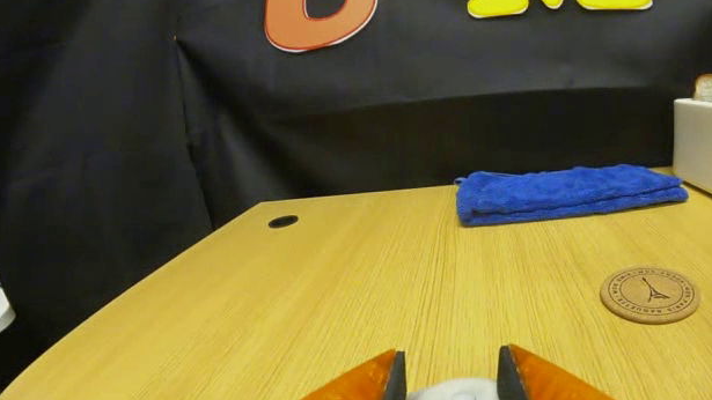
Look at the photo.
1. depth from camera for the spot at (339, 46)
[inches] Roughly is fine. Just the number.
27
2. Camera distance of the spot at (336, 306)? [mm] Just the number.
333
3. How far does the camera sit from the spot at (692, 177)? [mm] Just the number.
386
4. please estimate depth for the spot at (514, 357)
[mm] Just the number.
121
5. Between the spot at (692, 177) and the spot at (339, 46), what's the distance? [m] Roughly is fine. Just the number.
0.69
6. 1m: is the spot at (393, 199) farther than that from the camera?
No
